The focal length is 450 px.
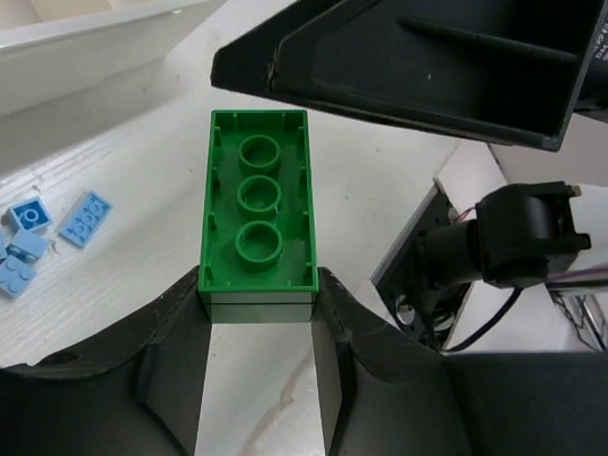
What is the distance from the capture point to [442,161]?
587mm

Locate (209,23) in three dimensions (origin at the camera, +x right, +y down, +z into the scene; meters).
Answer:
(-0.078, -0.168, 0.362)

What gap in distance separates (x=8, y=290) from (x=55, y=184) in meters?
0.066

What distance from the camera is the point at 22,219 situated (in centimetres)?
22.6

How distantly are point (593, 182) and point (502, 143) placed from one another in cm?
63.1

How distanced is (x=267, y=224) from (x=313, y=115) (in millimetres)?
320

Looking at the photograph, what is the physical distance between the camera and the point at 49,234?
9.46 inches

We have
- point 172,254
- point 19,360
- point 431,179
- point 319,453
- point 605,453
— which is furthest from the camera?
point 431,179

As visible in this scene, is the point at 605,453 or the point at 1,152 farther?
the point at 1,152

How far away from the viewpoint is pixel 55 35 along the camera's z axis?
0.174 m

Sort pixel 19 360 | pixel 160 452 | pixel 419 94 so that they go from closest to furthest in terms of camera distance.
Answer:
pixel 160 452 < pixel 419 94 < pixel 19 360

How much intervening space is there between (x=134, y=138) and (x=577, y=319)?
0.786 meters

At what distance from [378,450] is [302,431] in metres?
0.289

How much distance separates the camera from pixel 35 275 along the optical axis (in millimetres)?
223

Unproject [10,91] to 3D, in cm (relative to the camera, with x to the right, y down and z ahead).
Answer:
(-14.1, -6.5, 20.6)

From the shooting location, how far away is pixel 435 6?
0.118 meters

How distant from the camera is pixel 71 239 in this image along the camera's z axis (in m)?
0.244

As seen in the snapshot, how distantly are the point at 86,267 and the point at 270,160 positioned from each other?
0.162m

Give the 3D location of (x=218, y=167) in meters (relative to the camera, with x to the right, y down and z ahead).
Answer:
(-0.027, -0.020, 0.142)

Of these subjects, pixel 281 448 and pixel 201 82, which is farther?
pixel 201 82

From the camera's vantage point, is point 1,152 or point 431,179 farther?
point 431,179

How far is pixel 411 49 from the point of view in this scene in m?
0.118

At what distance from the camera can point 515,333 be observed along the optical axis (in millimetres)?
603
